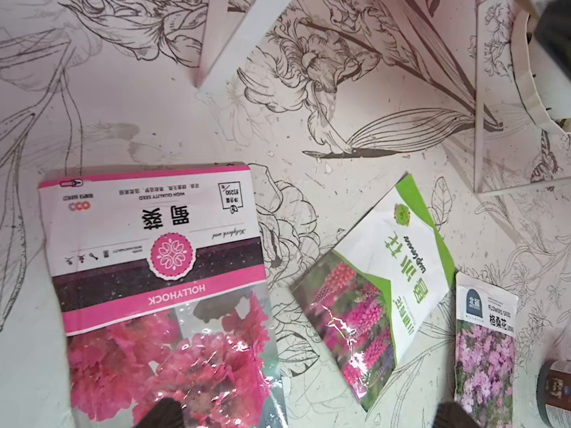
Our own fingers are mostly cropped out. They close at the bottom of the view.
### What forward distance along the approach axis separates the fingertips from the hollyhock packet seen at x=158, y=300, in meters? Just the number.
0.092

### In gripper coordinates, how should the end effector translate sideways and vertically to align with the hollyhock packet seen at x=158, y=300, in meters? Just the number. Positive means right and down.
-0.082, 0.038

